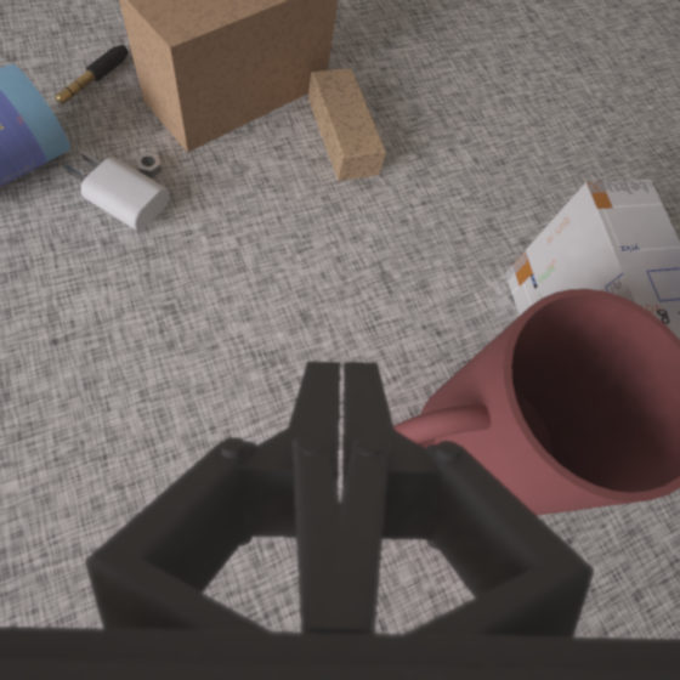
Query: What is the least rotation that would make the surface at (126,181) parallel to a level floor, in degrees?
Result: 0 degrees
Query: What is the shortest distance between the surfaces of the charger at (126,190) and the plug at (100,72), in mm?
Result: 46mm
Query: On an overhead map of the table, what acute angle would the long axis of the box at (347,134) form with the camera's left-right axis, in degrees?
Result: 73 degrees
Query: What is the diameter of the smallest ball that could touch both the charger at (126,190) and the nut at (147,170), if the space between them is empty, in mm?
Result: 4mm
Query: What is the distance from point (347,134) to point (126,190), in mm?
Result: 137mm
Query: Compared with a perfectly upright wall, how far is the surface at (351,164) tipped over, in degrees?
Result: 0 degrees
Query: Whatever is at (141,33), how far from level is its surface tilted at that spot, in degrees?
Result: 90 degrees
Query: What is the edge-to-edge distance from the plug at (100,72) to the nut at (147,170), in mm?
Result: 63mm
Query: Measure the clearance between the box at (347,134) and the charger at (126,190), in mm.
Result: 106mm
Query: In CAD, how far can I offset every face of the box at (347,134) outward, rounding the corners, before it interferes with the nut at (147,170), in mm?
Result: 107mm
